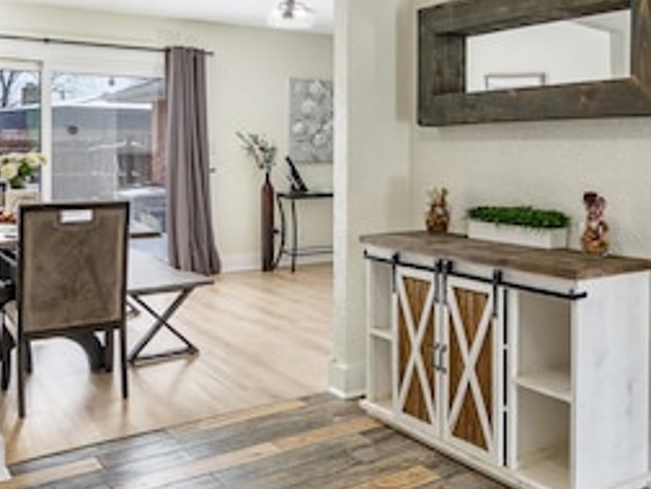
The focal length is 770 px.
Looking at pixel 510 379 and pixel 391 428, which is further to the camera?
pixel 391 428

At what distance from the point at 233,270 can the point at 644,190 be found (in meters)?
5.67

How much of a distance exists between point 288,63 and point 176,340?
374 cm

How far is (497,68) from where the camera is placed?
10.7ft

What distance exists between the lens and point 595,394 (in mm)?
2458

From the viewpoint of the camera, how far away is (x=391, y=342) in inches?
138

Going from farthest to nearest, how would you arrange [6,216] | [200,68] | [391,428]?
[200,68]
[6,216]
[391,428]

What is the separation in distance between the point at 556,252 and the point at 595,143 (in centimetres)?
44

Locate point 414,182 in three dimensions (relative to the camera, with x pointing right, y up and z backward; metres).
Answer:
(0.46, 0.32, -3.91)

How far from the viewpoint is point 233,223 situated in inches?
313

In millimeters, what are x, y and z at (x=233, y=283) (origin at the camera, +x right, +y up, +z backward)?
(-724, -315, -7233)

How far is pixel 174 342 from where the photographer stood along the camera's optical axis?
5.14 metres

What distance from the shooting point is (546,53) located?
2.98m

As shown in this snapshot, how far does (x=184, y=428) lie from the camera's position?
360cm

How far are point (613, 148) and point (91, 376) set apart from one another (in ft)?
10.1

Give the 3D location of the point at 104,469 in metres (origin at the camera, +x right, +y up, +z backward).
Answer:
(-0.76, -0.81, -3.23)

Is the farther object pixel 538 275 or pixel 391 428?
pixel 391 428

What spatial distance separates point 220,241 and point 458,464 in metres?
5.22

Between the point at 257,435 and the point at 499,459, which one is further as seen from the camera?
the point at 257,435

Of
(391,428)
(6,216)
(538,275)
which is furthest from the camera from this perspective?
(6,216)

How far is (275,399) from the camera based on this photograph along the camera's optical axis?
12.8 feet

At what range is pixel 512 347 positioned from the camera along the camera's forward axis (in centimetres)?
267

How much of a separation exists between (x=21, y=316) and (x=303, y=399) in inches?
51.2
